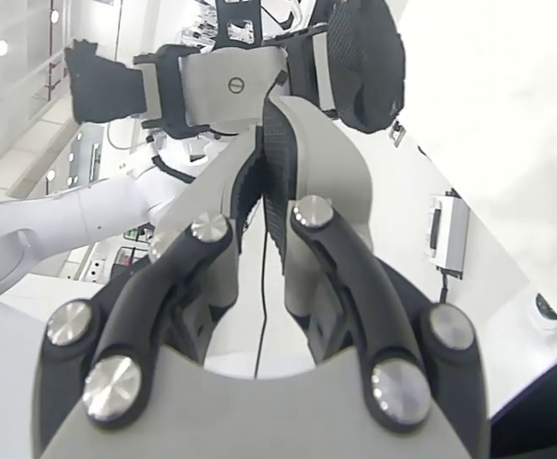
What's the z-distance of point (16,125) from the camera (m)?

6.031 m

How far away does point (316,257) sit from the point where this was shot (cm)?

8.8 cm

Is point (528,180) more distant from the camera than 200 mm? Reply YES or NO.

YES

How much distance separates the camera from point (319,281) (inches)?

3.6 in

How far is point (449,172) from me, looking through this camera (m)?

0.492 m

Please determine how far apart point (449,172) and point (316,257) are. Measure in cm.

46.2 cm

